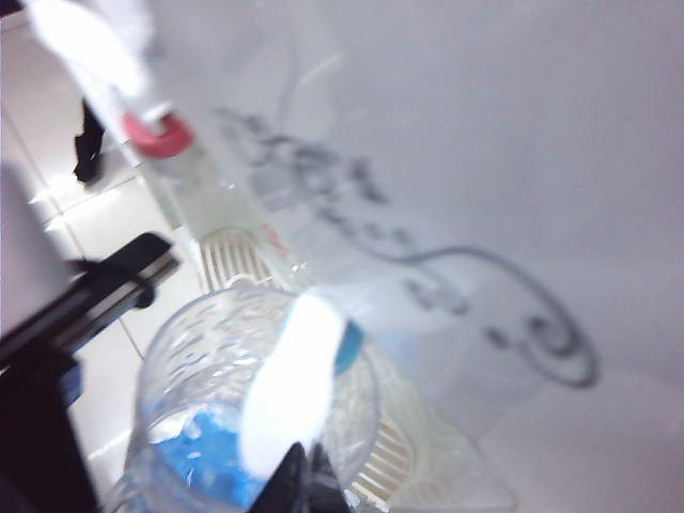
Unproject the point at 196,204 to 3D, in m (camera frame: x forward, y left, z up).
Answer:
(0.348, 0.109, 0.036)

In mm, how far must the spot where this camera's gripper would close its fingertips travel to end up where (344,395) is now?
66

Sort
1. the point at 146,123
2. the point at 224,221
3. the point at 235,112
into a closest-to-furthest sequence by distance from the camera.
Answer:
the point at 235,112 → the point at 146,123 → the point at 224,221

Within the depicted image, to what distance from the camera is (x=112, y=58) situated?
16.6 centimetres

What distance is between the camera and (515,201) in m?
0.048

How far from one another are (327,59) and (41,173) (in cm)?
128.2

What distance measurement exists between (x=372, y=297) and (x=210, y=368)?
134mm

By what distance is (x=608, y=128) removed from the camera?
3.6 cm

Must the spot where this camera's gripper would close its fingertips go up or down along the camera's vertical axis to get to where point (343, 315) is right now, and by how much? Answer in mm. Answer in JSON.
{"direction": "up", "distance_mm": 21}

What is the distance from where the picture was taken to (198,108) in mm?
115

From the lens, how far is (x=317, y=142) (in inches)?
2.94

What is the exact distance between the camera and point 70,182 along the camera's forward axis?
43.91 inches

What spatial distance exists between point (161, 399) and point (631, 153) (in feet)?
0.612

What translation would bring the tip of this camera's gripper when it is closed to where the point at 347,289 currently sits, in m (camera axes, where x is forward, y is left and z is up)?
(0.006, -0.009, 0.030)

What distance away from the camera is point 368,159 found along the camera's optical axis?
66 mm

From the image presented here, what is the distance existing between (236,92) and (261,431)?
74 mm

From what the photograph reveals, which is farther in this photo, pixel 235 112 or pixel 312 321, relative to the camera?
pixel 312 321

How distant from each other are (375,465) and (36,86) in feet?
4.421

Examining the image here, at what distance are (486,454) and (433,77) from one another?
0.073m

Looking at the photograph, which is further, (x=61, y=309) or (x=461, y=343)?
(x=61, y=309)

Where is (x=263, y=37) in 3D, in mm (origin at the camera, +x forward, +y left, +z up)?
(70, 12, 31)

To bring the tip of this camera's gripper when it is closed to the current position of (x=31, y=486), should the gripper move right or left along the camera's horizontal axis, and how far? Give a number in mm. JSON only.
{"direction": "left", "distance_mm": 71}

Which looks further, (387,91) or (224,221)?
(224,221)

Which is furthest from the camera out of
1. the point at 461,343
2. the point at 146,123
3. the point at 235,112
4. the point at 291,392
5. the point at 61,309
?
the point at 146,123

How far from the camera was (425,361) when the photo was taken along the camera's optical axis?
9.1cm

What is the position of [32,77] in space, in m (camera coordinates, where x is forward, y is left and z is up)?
(1.240, 0.804, 0.453)

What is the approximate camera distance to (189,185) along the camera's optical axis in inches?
8.43
